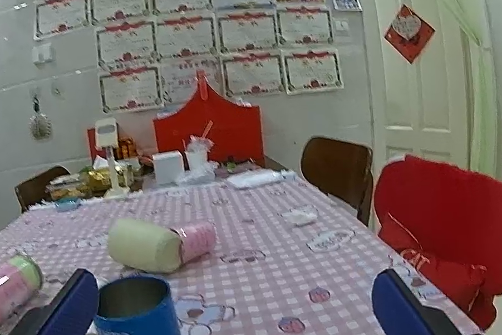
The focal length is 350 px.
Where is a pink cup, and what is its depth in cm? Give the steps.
Pixel: (197, 237)
Opposite edges: (191, 223), (201, 255)
Span in the image = √((201 - 191)² + (255 - 223)²) = 34 px
Physical span ≈ 5.3 cm
Distance = focal length × physical span / span in the image = 350 × 5.3 / 34 = 54.6 cm
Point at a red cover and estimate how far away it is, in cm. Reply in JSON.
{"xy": [466, 217], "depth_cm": 53.4}
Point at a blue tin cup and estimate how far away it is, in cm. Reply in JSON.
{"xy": [138, 328], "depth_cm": 21.1}
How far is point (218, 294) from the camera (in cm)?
43.3
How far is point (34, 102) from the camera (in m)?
1.370
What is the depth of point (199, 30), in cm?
140.5
